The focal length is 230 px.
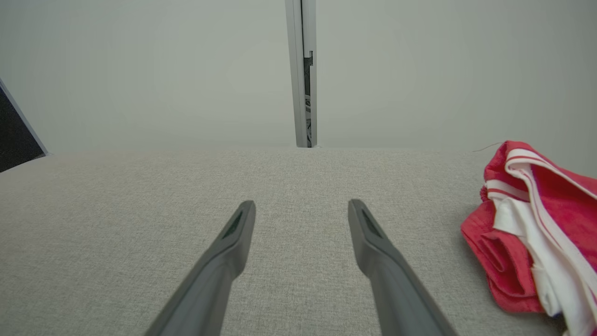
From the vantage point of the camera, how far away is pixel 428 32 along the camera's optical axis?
0.53 metres

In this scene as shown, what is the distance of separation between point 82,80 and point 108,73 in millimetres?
103

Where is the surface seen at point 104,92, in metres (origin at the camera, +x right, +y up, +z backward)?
(-0.601, 0.289, -0.700)

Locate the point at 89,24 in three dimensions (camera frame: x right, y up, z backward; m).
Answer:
(-0.569, 0.439, -0.600)

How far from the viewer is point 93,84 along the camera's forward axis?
69.0 centimetres

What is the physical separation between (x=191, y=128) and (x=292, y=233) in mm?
643

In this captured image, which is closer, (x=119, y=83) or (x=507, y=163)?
(x=507, y=163)

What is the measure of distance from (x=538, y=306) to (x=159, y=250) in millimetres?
308

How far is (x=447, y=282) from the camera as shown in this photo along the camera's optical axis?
18.3 centimetres

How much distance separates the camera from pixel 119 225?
0.845ft

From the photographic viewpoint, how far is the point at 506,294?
16.0 cm

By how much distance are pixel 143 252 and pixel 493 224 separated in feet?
1.04

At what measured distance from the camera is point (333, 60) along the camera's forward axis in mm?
596

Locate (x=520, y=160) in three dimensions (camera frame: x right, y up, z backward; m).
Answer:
(0.167, 0.018, -0.166)

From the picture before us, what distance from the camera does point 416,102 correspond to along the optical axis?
2.033 feet

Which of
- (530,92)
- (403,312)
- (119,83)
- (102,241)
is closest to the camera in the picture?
(403,312)

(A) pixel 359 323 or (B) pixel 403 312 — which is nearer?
(B) pixel 403 312

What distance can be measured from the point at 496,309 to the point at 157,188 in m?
0.39

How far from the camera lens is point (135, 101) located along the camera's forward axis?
705 mm

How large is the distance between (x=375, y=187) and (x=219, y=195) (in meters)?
0.20

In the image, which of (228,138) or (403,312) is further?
(228,138)

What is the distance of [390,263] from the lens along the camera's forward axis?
0.07 m

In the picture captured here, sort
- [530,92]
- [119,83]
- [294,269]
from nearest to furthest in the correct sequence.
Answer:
1. [294,269]
2. [530,92]
3. [119,83]
